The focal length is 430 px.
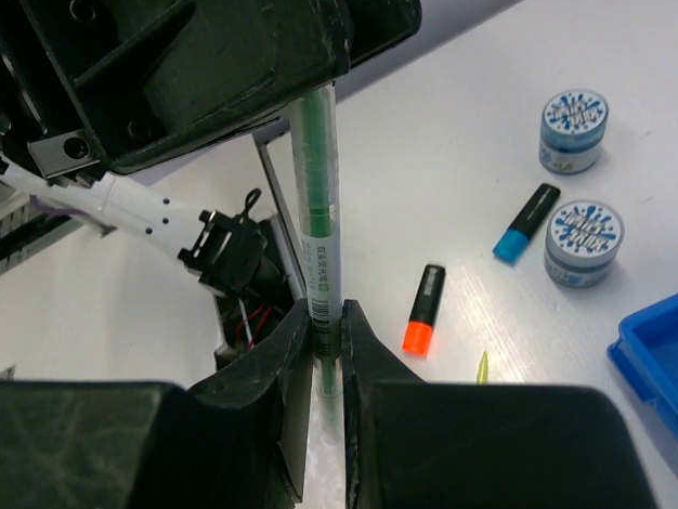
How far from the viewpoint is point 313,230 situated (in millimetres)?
105

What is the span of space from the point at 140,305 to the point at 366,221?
36.7 centimetres

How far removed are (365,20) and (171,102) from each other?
5.4 centimetres

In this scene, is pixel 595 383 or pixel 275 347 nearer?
pixel 275 347

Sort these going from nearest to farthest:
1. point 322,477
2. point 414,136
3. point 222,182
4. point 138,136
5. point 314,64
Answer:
point 314,64 < point 138,136 < point 322,477 < point 414,136 < point 222,182

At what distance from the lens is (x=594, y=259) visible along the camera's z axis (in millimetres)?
379

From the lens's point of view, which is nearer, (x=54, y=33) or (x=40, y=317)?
(x=54, y=33)

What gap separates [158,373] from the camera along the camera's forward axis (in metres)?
0.58

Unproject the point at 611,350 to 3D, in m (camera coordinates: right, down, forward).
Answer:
(0.256, 0.090, 0.392)

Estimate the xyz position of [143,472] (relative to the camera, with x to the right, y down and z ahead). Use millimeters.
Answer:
(-16, 18, 34)

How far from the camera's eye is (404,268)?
20.29 inches

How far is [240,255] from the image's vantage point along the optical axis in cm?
45.7

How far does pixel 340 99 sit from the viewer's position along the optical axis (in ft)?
2.28

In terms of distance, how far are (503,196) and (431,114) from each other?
0.17 meters

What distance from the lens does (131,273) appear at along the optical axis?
0.68 m

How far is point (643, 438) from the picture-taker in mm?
364

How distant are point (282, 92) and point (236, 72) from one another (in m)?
0.01

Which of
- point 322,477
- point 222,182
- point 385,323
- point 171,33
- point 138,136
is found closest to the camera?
point 171,33

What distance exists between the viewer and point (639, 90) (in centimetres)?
50.0

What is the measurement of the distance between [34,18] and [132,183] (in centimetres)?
36.0

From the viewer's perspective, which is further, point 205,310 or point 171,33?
point 205,310

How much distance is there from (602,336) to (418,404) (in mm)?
456

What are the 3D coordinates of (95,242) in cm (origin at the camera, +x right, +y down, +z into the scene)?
(-42.7, -2.2, 74.5)
